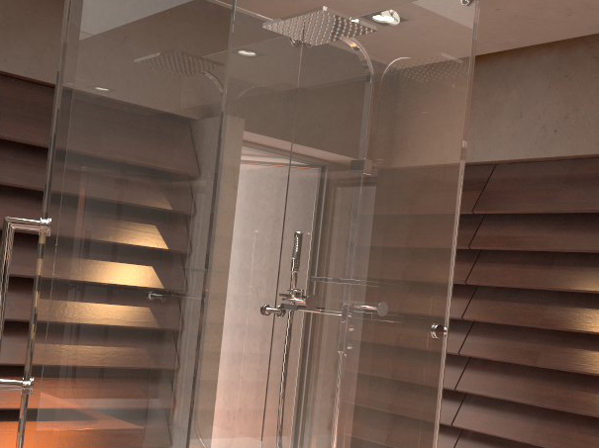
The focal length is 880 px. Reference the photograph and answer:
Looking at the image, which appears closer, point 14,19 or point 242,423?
point 242,423

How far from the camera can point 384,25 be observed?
2.51 m

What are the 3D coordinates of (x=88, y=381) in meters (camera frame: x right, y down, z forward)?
(-0.69, 0.52, 2.90)

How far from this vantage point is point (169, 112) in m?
3.09

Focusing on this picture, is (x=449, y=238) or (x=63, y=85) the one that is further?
(x=449, y=238)

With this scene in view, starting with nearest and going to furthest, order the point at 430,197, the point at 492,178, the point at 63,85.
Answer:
the point at 63,85 < the point at 430,197 < the point at 492,178

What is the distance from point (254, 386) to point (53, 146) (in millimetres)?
760

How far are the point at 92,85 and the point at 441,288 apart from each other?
4.27 ft

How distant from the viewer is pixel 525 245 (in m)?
4.35

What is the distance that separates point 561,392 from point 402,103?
2149 millimetres

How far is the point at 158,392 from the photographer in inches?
120

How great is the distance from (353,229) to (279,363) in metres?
0.43

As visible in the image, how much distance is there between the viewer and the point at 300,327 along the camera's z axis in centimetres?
232

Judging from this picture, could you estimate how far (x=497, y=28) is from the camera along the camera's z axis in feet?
13.4

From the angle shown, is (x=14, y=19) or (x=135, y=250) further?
(x=14, y=19)

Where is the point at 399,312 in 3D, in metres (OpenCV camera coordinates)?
(0.29, 0.26, 2.55)

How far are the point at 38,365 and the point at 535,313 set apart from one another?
2.67 meters

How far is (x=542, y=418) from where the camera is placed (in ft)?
13.8

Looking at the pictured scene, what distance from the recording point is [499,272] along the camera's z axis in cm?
448

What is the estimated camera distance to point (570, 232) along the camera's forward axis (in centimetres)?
420

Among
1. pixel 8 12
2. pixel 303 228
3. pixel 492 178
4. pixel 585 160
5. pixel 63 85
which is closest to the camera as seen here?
pixel 63 85

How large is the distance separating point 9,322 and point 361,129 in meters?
2.12

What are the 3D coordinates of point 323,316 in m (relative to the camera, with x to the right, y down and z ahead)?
(0.06, 0.25, 2.37)
